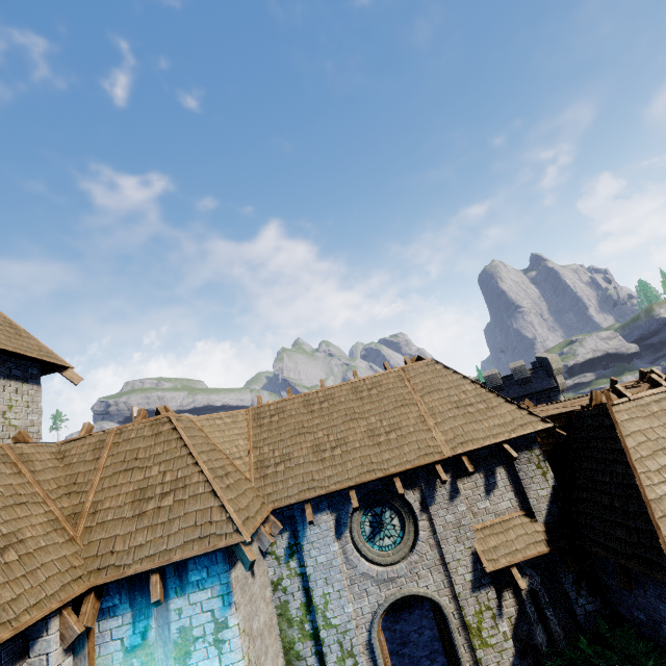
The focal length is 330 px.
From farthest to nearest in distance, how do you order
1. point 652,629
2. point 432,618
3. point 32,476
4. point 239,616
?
point 432,618 > point 652,629 > point 32,476 > point 239,616

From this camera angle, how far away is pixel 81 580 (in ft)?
20.7

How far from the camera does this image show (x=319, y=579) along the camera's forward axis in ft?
30.1

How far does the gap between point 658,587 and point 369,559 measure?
6.67m

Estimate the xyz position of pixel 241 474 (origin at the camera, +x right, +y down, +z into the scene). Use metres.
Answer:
(-2.73, 4.23, 10.00)

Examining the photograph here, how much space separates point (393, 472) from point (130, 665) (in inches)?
272

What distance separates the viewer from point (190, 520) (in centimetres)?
698

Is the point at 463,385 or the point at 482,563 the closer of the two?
the point at 482,563

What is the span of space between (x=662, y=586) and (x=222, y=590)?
9.66m

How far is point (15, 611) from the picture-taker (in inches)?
198

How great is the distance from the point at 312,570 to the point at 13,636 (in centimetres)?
643

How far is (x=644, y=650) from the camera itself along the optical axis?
297 inches

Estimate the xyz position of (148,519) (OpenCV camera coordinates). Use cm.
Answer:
(-395, 399, 712)

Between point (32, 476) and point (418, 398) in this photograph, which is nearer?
point (32, 476)

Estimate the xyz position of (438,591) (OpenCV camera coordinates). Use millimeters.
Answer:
(2919, 7147, 9203)

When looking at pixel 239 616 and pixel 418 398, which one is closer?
pixel 239 616

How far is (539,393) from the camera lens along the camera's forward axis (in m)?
31.0

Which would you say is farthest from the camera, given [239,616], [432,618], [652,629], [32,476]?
[432,618]

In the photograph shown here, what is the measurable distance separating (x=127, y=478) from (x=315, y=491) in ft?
15.9

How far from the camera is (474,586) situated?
917 cm

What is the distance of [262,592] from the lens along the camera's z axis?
8.55 meters

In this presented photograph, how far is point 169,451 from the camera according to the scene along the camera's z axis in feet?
27.5

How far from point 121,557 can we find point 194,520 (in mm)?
1443
